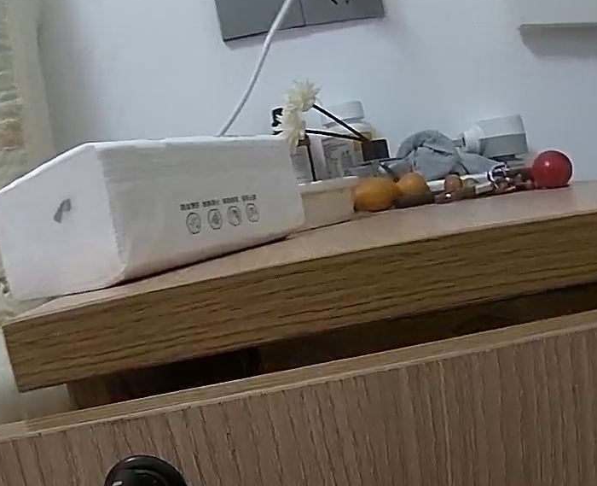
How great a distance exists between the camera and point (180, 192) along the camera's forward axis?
0.869ft

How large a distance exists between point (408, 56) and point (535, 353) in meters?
0.535

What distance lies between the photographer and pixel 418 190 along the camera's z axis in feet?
1.720

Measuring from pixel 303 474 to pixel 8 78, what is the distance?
1.641ft

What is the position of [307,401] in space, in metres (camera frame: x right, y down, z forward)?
(0.002, 0.038, 0.151)

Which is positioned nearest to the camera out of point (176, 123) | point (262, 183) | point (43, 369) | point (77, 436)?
point (77, 436)

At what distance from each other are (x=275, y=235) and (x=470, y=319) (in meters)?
0.133

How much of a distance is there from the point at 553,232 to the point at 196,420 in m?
0.131

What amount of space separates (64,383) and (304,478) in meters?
0.097

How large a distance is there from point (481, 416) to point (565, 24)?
60.4 centimetres

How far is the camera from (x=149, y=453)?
5.85 inches

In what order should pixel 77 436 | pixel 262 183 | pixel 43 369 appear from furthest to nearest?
pixel 262 183 > pixel 43 369 > pixel 77 436

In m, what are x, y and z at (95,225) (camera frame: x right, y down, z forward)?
(-0.078, -0.008, 0.237)

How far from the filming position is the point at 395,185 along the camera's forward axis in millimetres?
528

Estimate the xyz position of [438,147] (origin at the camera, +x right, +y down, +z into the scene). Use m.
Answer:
(0.129, -0.091, 0.577)

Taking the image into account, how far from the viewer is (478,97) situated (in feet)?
2.106

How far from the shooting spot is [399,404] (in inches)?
5.95

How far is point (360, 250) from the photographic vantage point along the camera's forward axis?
7.84 inches

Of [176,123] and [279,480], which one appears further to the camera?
[176,123]

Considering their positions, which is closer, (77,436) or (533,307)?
(77,436)

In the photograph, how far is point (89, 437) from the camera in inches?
5.83

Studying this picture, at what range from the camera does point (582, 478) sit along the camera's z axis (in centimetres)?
15.3

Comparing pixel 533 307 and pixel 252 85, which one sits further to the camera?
pixel 252 85
